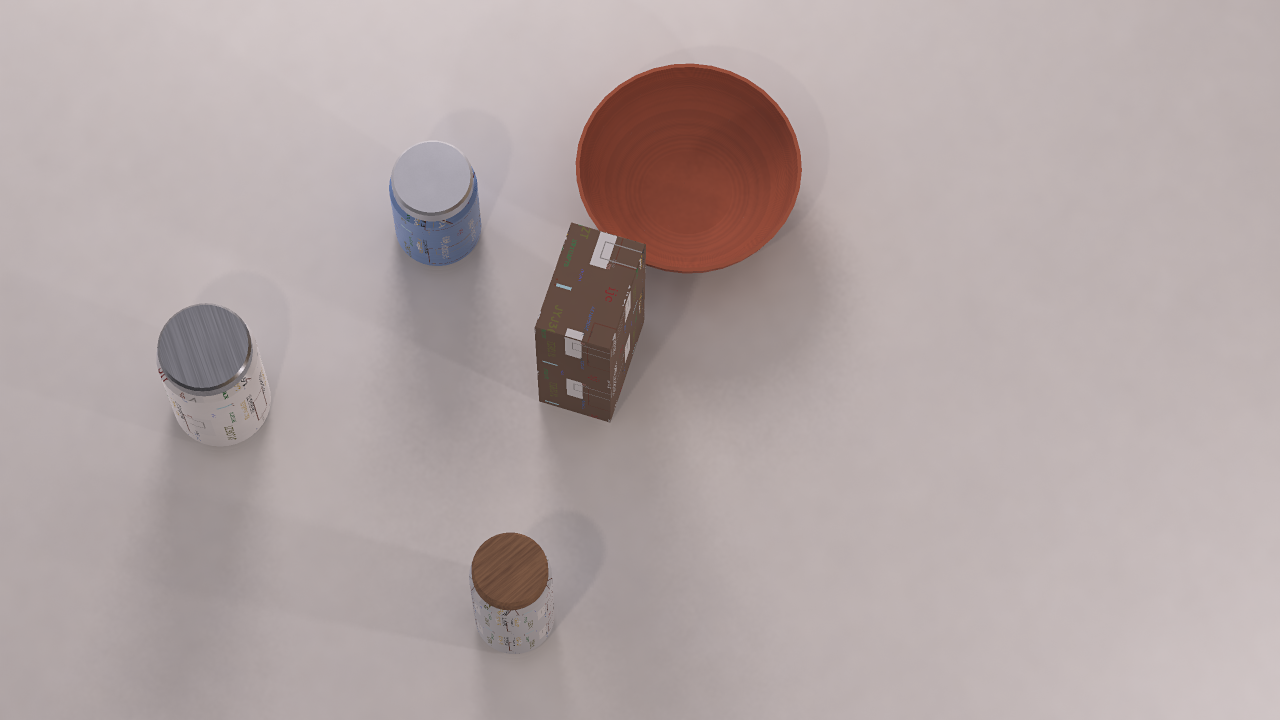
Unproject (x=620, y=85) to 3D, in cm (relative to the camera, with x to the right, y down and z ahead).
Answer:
(-1.5, -21.5, 261.2)

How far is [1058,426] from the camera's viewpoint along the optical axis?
257.7 centimetres

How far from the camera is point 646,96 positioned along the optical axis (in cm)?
263.3

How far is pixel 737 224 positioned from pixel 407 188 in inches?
10.73

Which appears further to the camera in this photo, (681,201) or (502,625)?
(681,201)

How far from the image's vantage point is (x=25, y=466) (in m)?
2.560

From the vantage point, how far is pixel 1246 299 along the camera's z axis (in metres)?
2.614

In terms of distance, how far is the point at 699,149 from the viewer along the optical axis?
2.650m

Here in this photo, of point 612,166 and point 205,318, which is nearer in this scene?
point 205,318

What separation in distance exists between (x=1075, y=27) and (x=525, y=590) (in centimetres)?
68.4

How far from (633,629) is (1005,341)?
37.2 cm

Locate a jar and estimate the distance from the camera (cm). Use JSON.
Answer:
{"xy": [435, 203], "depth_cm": 252.5}

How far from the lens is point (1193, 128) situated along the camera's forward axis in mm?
2664

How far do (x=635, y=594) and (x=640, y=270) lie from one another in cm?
25.2

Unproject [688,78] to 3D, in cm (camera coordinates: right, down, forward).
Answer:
(3.8, -22.2, 262.9)

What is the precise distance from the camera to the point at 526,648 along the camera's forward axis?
2496 millimetres

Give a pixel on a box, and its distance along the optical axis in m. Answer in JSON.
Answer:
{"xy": [590, 322], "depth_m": 2.429}

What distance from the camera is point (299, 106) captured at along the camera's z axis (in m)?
2.665
